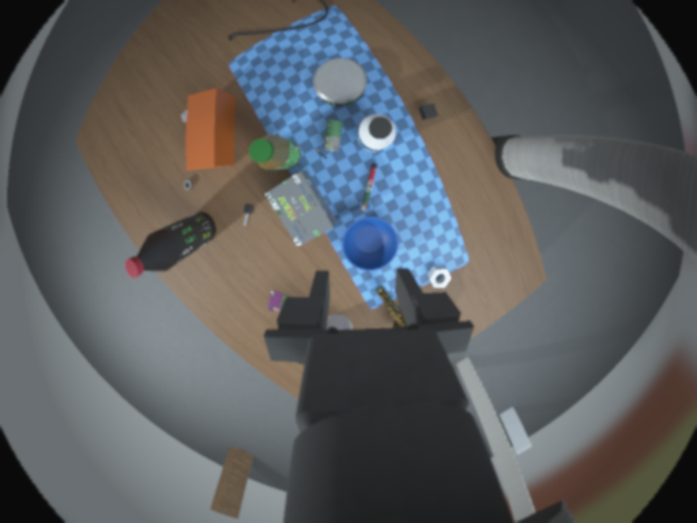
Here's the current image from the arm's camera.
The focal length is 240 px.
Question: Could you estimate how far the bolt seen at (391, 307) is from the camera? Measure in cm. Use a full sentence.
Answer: The bolt seen at (391, 307) lies at roughly 45.8 cm from the camera.

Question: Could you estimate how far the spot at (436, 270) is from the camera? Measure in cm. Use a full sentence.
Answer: The spot at (436, 270) lies at roughly 44.0 cm from the camera.

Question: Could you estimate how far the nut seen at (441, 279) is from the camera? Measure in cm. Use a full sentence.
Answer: The nut seen at (441, 279) lies at roughly 46.1 cm from the camera.

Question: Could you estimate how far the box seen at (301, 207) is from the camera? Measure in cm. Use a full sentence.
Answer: The box seen at (301, 207) lies at roughly 35.9 cm from the camera.

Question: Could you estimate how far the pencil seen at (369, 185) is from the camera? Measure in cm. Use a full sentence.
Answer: The pencil seen at (369, 185) lies at roughly 39.2 cm from the camera.

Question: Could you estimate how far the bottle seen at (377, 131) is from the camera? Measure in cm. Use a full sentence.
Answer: The bottle seen at (377, 131) lies at roughly 26.8 cm from the camera.

